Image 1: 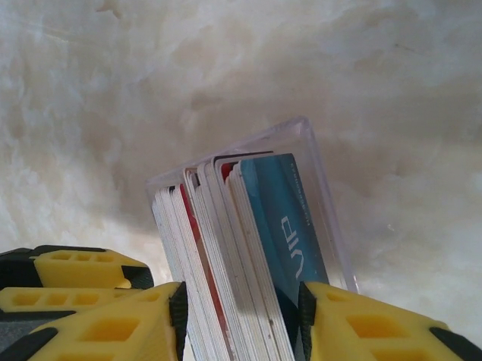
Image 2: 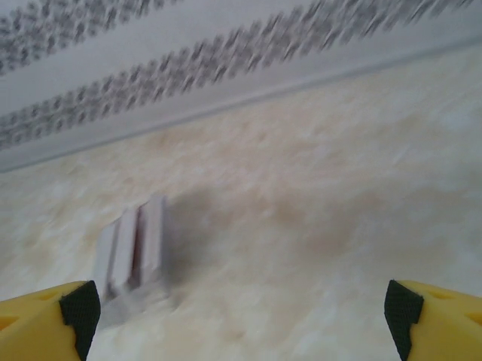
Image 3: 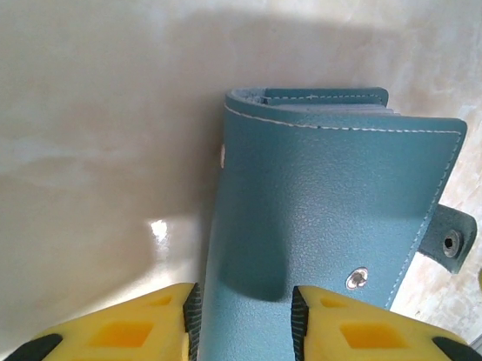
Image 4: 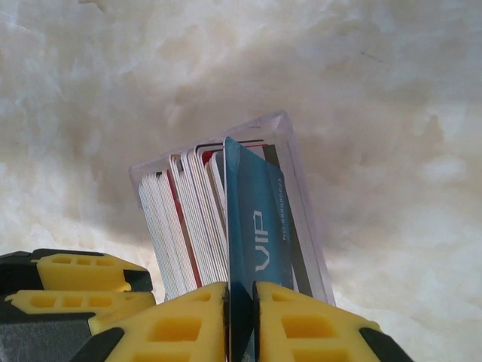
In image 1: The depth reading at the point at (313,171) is 15.7 centimetres.
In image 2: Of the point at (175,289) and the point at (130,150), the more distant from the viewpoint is the point at (130,150).
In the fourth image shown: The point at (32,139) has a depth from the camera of 26.7 centimetres.
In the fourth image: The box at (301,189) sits 17.4 centimetres from the camera.
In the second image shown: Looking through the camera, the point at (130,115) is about 56.3 centimetres away.
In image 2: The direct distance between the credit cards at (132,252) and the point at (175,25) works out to 33.4 centimetres.
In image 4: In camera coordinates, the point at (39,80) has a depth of 25.2 centimetres.
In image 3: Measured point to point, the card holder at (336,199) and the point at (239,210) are 2.5 centimetres apart.
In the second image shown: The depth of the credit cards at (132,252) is 28.1 centimetres.
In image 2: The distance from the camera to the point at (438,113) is 34.0 centimetres.
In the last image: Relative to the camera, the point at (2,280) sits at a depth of 15.3 centimetres.
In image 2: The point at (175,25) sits 43.1 centimetres from the camera.
